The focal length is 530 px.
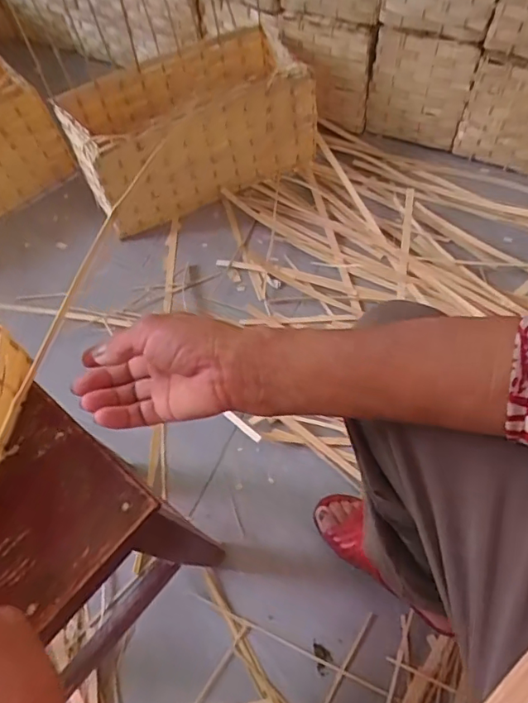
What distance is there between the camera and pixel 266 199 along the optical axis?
1.053m

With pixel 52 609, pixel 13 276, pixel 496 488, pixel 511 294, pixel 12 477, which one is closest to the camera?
pixel 496 488

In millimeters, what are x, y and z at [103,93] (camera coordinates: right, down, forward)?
(-309, -495, 1026)

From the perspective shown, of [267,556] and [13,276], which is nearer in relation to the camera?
[267,556]

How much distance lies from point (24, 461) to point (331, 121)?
38.34 inches

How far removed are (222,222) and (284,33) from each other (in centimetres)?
41.6

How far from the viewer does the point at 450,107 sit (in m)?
0.983

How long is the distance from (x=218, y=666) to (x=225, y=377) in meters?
0.531

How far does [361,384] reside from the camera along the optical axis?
1.073 feet

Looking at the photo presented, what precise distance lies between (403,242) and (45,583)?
0.817 m

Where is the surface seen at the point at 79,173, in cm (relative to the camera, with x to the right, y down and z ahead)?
(-38.5, -37.1, 111.1)

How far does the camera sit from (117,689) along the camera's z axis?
687mm

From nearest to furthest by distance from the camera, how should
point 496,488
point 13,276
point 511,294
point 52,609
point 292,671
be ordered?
point 496,488 → point 52,609 → point 292,671 → point 511,294 → point 13,276

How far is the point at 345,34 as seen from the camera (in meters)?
1.021

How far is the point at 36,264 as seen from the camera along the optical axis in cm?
106.0

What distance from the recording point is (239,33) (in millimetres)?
1088

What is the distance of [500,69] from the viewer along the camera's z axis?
86.1 cm

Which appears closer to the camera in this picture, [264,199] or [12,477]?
[12,477]

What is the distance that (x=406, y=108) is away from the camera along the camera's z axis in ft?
3.402

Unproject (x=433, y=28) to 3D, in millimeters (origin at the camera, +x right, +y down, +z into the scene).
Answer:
(287, -548, 906)

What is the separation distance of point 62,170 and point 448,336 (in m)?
1.021

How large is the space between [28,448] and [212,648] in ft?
1.366
